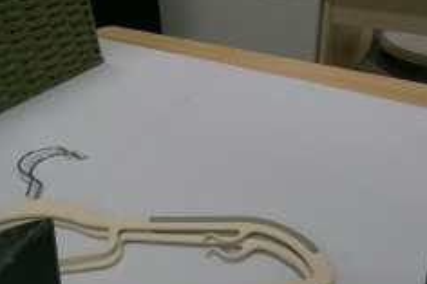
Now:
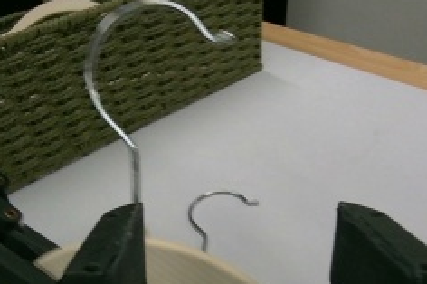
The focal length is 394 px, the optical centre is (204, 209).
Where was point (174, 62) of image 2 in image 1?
[14, 56]
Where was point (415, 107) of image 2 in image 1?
[219, 77]
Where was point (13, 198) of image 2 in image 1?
out of view
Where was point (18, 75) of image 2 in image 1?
out of view
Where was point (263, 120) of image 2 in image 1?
[99, 99]
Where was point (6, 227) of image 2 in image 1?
moved
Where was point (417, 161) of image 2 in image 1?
[212, 113]
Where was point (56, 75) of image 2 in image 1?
out of view
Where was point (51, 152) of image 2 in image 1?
out of view
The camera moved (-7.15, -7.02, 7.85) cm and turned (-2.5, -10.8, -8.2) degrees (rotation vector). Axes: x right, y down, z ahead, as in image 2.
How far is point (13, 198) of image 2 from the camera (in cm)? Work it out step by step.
Match in image 1: out of view, so can't triangulate
Depth by eye ≈ 33.7 cm
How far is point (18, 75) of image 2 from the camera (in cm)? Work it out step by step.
Match in image 1: out of view, so can't triangulate
Depth by eye ≈ 29.9 cm
